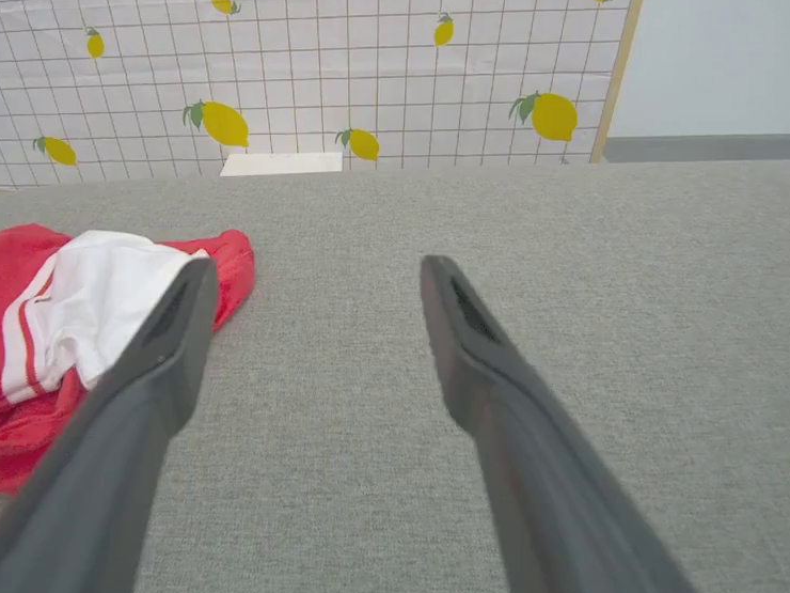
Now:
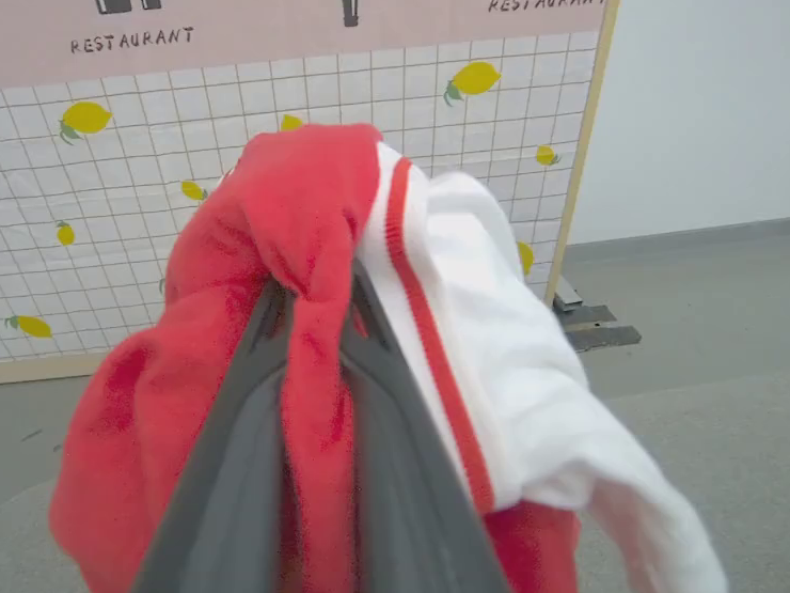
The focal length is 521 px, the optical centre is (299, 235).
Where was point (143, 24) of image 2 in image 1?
out of view
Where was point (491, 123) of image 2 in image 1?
out of view
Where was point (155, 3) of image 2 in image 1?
out of view
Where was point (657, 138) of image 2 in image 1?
[729, 16]
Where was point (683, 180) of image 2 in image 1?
[756, 72]
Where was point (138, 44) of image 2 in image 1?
out of view
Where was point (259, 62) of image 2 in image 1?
out of view
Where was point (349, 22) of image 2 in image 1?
out of view
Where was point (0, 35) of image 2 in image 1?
out of view
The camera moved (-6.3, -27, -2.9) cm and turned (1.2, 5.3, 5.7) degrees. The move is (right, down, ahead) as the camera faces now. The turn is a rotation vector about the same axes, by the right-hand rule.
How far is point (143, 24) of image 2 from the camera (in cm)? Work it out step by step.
In image 1: out of view, so can't triangulate
Depth by eye ≈ 71.1 cm
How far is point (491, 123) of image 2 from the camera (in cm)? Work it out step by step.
In image 1: out of view, so can't triangulate
Depth by eye ≈ 82.7 cm
